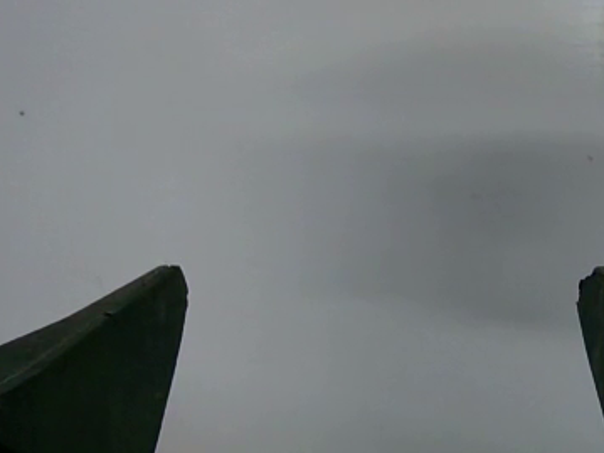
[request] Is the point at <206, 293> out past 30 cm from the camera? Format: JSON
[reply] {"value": true}
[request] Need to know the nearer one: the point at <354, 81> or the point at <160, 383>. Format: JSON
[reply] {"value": "point at <160, 383>"}
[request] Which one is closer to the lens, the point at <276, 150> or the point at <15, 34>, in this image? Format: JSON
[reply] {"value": "point at <276, 150>"}
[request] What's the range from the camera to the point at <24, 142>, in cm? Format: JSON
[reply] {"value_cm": 45.8}
